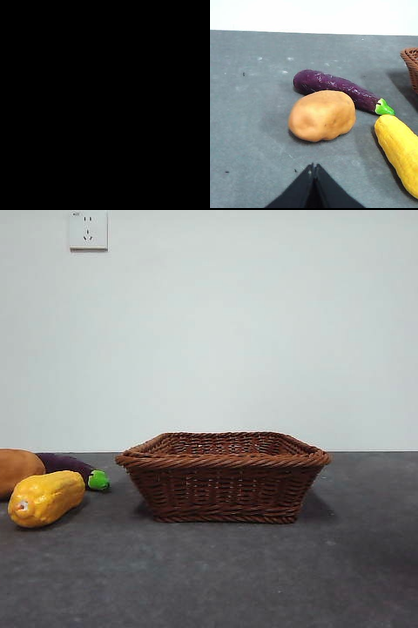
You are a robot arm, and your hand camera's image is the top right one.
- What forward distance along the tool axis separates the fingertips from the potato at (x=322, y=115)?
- Around 0.153 m
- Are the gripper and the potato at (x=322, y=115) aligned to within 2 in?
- Yes
